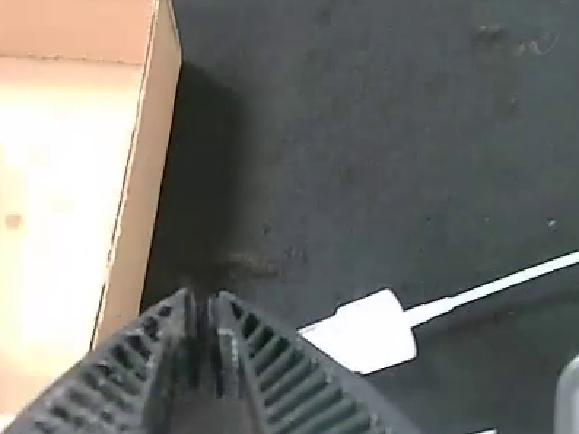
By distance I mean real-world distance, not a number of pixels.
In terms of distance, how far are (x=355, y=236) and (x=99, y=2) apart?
4.88 inches

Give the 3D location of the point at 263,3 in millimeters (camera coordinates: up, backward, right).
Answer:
(88, -275, -11)

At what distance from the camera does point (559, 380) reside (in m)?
0.217

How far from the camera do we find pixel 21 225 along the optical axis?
0.781 ft

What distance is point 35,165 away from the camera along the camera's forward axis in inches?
9.71

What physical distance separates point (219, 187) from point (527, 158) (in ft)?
0.369

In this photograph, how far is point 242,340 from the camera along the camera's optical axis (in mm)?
116

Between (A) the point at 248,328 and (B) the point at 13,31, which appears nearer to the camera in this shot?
(A) the point at 248,328

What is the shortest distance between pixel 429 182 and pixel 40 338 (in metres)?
0.148

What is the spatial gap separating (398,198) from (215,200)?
6.7 centimetres

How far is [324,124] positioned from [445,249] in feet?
0.213

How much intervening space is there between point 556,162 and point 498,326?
6.6cm

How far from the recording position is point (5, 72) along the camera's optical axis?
10.32 inches

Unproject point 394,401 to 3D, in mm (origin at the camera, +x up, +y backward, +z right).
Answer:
(-60, -215, 34)

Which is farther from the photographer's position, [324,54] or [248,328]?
[324,54]

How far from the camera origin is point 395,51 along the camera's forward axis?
0.265 meters

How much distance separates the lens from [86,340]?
0.731ft

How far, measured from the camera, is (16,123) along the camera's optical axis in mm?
254

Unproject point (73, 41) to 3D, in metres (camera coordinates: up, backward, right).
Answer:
(0.068, -0.255, -0.084)

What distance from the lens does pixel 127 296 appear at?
0.211 m

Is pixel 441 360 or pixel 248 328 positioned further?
pixel 441 360
